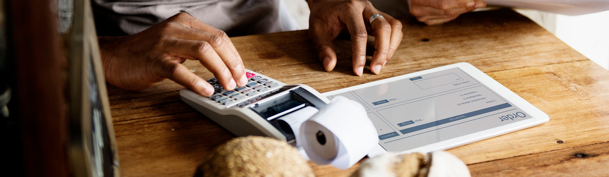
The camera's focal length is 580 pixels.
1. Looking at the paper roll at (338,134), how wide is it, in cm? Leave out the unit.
6.7
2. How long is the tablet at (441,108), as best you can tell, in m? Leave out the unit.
0.274
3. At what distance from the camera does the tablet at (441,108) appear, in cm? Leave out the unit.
70.0
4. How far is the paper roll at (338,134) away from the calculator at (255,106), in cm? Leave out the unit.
12.0
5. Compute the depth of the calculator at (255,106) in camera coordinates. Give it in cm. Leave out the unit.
63.7
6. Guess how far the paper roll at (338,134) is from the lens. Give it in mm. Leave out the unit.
558
